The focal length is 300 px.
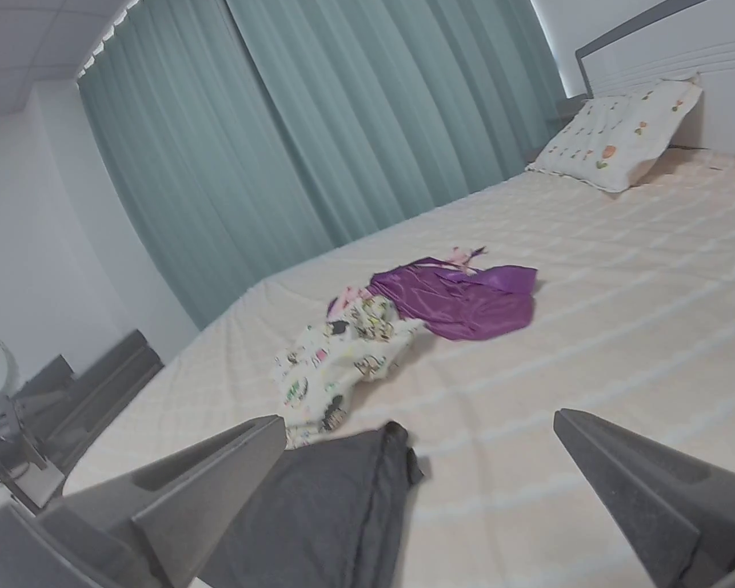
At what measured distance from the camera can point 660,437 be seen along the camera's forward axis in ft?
0.557

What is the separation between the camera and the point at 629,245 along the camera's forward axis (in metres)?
0.390

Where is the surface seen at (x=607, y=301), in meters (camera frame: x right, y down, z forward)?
(0.332, 0.016, 0.332)

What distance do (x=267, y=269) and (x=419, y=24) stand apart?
5.945ft

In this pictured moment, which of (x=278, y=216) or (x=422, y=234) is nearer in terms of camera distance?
(x=422, y=234)

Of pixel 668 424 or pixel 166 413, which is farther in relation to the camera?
pixel 166 413

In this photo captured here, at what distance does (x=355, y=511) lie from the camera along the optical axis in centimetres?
26.5

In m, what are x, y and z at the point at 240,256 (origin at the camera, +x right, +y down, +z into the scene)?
(-0.931, -0.261, 2.109)

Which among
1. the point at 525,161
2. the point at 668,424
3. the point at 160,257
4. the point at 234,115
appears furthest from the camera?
the point at 160,257

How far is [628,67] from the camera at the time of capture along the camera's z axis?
575 mm

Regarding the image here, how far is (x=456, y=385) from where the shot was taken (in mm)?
369

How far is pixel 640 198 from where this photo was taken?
0.474 metres

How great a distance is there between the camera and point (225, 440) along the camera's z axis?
7.5 cm

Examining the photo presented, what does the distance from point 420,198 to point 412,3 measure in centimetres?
111.1

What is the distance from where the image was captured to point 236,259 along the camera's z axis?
212.8cm

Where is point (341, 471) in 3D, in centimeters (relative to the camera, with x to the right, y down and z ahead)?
(-3.4, 20.0, 31.2)

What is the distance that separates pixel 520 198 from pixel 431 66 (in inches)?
39.50

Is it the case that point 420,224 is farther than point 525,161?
No

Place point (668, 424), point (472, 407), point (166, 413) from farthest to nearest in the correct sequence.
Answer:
point (166, 413), point (472, 407), point (668, 424)

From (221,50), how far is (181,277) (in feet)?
5.796

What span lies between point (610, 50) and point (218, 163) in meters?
2.215

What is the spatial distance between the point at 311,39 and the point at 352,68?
31.7 cm

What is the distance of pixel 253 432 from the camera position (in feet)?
0.268
